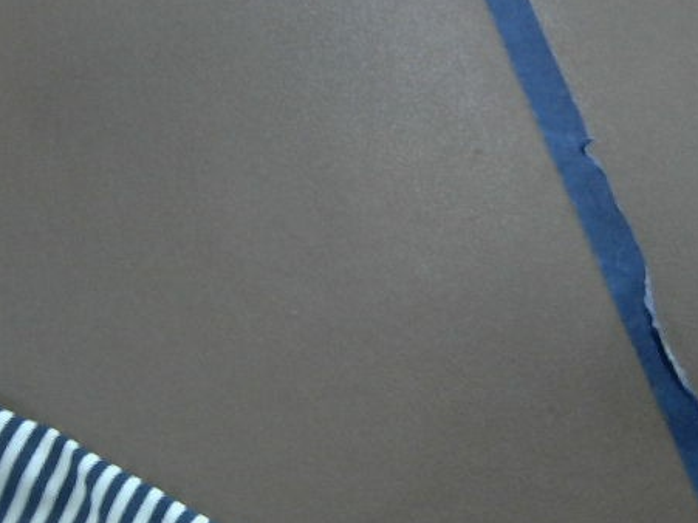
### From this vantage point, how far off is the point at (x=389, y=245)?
174 millimeters

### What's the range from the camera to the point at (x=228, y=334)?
175 millimeters

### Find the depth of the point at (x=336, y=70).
185 millimeters

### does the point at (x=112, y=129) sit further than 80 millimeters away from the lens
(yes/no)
Yes

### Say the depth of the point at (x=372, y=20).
187 millimeters

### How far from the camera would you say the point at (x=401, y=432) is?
164 millimeters

